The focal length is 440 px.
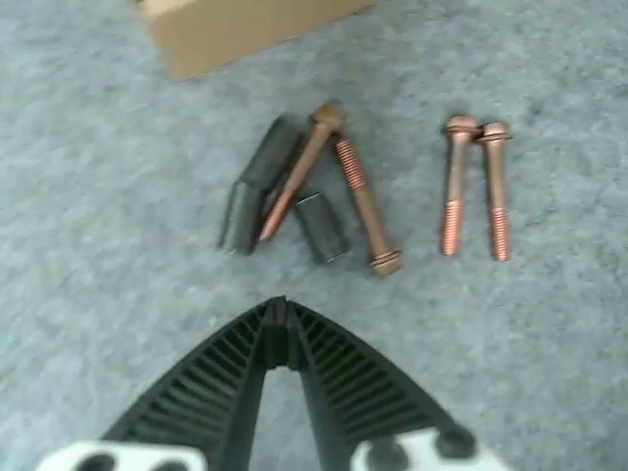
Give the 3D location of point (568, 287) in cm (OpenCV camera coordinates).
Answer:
(14.7, 3.0, 25.6)

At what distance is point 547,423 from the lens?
0.253 metres

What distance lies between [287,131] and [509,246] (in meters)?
0.140

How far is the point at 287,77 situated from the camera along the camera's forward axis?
238 millimetres

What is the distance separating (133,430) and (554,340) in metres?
0.246

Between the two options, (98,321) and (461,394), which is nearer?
(98,321)

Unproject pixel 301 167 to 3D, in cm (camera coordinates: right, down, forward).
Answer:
(-0.6, -3.5, 22.7)

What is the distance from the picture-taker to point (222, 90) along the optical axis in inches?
9.21

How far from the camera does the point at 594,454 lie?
0.256m

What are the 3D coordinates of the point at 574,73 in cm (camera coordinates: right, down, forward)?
(15.2, -9.5, 25.8)

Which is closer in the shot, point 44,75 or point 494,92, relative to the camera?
point 44,75

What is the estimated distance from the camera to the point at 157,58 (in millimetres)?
230

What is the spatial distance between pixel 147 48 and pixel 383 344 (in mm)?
200

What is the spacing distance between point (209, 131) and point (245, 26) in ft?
0.182

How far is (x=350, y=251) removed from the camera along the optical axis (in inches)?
9.46

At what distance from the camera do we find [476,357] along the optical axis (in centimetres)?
24.8

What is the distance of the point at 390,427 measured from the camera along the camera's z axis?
80mm

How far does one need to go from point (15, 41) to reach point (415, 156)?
215 millimetres

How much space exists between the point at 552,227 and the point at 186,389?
234mm

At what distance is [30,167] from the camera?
0.726ft

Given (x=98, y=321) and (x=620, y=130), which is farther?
(x=620, y=130)
